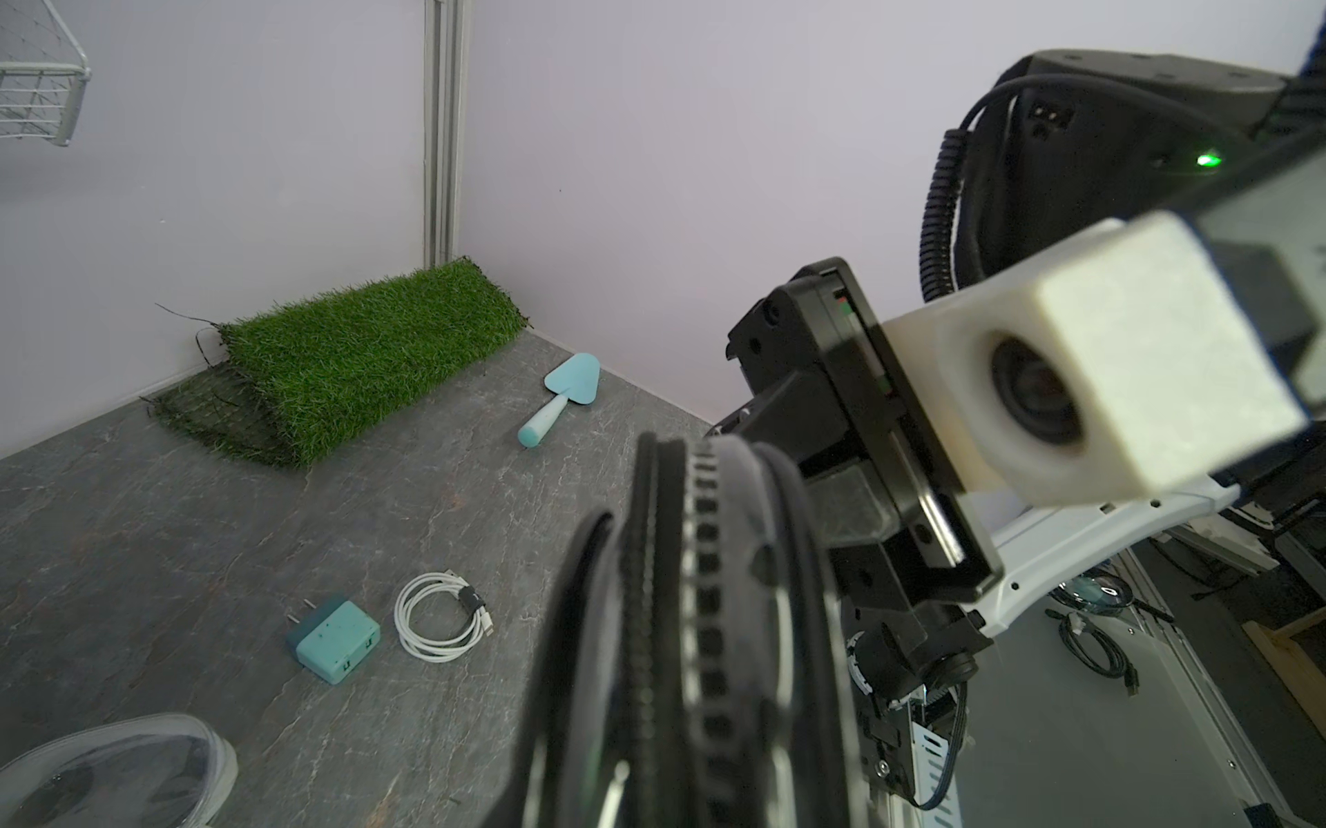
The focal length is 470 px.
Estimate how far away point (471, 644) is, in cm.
38.4
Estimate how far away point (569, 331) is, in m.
0.774
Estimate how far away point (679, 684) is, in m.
0.060
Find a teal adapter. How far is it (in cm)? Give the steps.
Location: (338, 633)
Endpoints: (310, 615), (359, 662)
Size in the image = sqrt((359 - 310)^2 + (662 - 615)^2) = 68 px
Real size: about 4.9 cm
Depth = focal length * real size / size in the image = 470 * 4.9 / 68 = 33.9 cm
